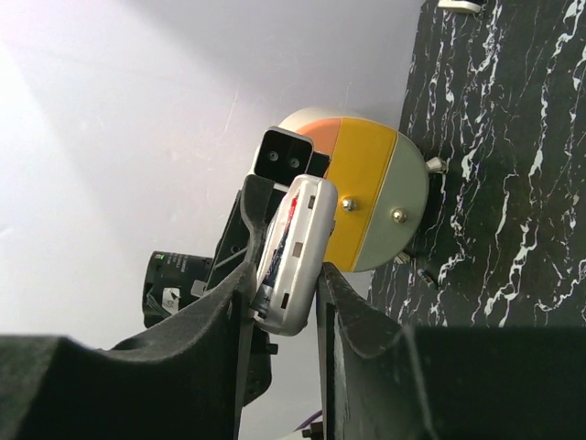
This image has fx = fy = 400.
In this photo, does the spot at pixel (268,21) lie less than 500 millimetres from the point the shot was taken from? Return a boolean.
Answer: false
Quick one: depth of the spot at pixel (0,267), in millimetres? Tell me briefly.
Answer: The camera is separated from the spot at pixel (0,267) by 698 millimetres.
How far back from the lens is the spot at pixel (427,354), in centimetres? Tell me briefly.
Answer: The distance between the lens and the spot at pixel (427,354) is 3.9 centimetres.
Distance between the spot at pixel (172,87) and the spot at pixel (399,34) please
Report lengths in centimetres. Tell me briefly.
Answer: distance from the spot at pixel (172,87) to the spot at pixel (399,34) is roughly 45.5 centimetres
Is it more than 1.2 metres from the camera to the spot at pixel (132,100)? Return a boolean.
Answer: false
